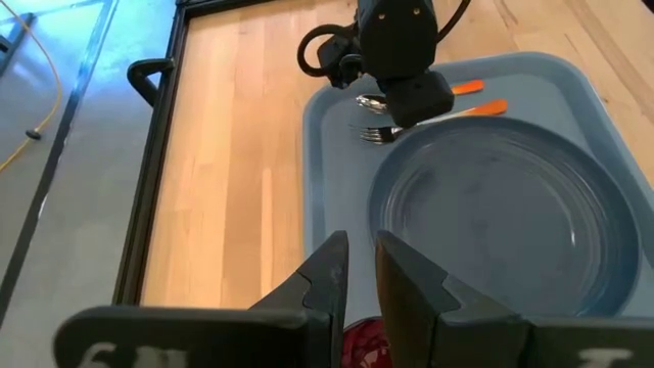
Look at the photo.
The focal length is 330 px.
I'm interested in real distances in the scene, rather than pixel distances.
The distance of the spot at <22, 130> from the spot at <634, 129> is about 2628 millimeters.
Relative to the camera, the spot at <64, 171> sits at a depth of 1676 millimeters.
The nearer to the camera, of the spot at <22, 130> and the spot at <57, 293>, is the spot at <57, 293>.
